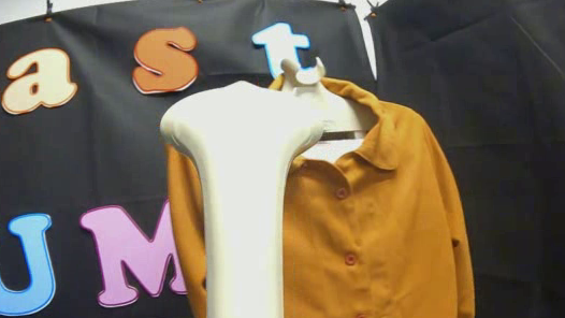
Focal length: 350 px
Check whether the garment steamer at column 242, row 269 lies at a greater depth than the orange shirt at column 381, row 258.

no

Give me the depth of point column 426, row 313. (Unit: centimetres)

The depth is 45.3 cm.

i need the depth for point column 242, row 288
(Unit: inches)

That's 4.6 in.

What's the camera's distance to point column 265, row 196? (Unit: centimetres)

Somewhere near 13.9 cm.

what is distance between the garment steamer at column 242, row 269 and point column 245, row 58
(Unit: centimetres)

Just about 109.8 cm.

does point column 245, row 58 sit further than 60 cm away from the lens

yes

